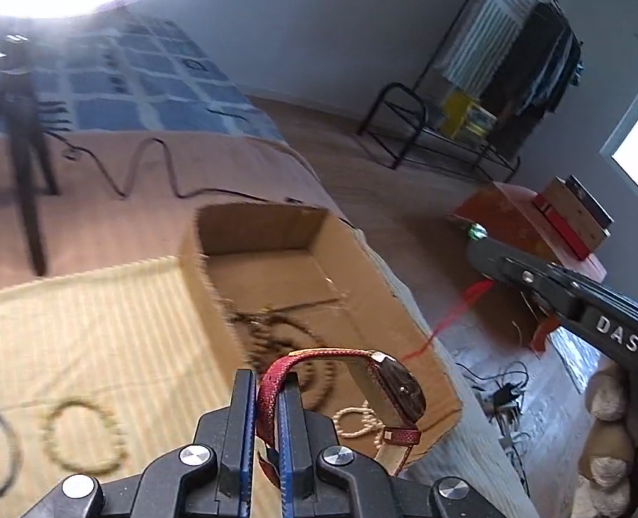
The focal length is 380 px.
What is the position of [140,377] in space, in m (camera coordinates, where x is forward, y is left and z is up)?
(0.246, 0.131, -0.087)

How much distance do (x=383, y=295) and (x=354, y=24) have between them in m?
1.80

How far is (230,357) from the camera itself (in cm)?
25.3

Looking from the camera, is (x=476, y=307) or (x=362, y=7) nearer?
(x=476, y=307)

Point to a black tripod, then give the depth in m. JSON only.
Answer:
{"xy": [21, 151], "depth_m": 0.216}

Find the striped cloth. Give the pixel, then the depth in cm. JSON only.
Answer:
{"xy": [19, 341], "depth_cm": 20.9}

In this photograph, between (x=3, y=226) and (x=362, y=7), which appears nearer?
(x=3, y=226)

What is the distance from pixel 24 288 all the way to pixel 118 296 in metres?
0.08

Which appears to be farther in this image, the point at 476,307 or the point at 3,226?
the point at 476,307

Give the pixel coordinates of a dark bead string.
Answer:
(262, 329)

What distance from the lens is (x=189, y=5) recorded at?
122.6 cm

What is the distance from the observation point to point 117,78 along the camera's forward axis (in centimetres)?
61.6

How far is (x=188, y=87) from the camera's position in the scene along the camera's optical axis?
0.71 m

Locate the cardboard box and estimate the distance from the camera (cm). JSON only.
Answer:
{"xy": [201, 274], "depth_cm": 26.8}

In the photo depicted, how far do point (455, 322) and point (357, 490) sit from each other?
1.17 meters

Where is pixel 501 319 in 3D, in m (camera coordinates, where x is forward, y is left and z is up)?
(1.335, -0.723, -0.221)

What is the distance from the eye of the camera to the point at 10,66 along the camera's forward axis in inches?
6.91

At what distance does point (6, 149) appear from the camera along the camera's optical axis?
33.3 cm

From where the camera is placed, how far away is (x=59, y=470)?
0.17 m

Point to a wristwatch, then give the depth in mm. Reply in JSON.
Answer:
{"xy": [390, 390], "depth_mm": 124}

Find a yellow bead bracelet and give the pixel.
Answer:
(86, 437)

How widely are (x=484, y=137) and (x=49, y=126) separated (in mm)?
2391

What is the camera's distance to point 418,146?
7.799 feet
